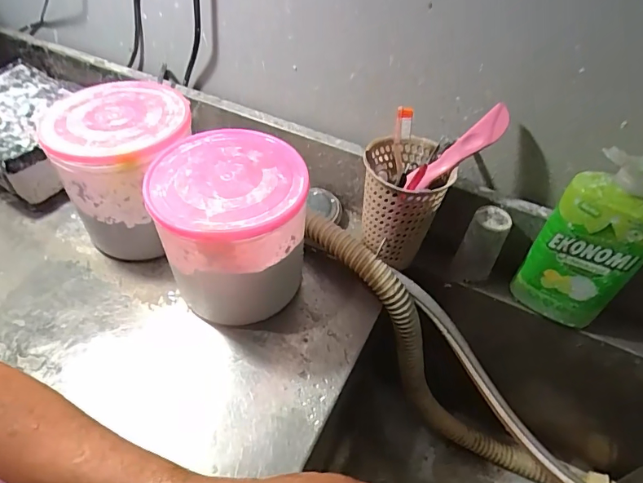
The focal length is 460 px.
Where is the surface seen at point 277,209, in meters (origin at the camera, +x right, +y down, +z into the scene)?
(-0.041, -0.030, 0.427)

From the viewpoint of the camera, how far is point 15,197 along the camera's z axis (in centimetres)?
64.7

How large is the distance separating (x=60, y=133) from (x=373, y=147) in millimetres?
343

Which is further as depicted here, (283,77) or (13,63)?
(13,63)

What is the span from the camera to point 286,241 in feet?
1.501

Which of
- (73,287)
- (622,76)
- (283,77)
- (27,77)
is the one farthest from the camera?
(27,77)

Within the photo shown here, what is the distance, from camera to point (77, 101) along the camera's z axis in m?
0.530

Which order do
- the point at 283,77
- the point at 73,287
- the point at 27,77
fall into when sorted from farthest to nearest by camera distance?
the point at 27,77 → the point at 283,77 → the point at 73,287

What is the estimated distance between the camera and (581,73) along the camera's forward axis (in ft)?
1.479

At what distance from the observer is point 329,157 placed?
620 millimetres

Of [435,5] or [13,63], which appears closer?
[435,5]

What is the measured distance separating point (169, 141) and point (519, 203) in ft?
1.324

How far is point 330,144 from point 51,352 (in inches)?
15.95

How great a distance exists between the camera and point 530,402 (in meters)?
0.695

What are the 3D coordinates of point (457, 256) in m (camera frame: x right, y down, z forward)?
(0.166, 0.018, 0.570)

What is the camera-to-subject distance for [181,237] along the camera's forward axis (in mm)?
418

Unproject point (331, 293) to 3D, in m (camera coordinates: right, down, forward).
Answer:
(0.012, 0.063, 0.565)

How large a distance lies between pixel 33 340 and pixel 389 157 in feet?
1.484

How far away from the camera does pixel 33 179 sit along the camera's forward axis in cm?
62.0

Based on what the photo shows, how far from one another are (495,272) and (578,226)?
5.55 inches

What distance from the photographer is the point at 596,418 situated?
2.157 feet

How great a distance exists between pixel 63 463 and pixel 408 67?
0.481 metres

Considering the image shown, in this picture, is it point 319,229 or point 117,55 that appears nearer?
point 319,229
